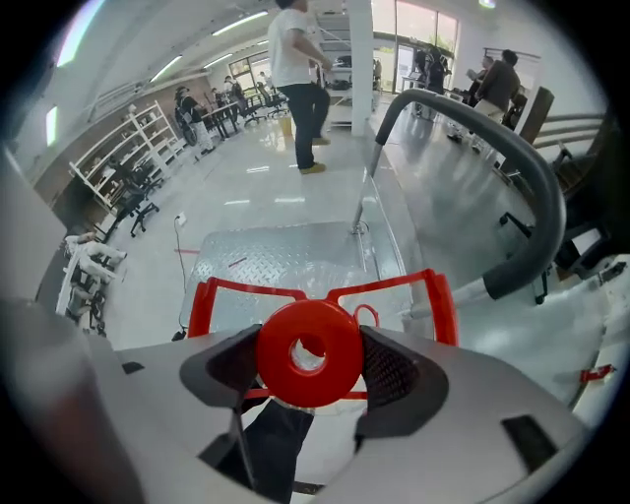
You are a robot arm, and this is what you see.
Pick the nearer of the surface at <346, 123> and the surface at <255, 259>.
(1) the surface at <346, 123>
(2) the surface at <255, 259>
2
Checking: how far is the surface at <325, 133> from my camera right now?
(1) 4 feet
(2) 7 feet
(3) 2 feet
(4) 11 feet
2
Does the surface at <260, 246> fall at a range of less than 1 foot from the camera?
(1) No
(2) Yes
1
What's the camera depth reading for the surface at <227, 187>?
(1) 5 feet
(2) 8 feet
1
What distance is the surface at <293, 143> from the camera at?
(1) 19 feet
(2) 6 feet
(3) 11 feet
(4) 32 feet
2
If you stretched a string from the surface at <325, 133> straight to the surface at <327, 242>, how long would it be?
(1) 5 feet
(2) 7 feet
2
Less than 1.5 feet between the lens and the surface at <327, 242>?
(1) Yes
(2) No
2
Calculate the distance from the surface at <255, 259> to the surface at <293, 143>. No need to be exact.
7 feet
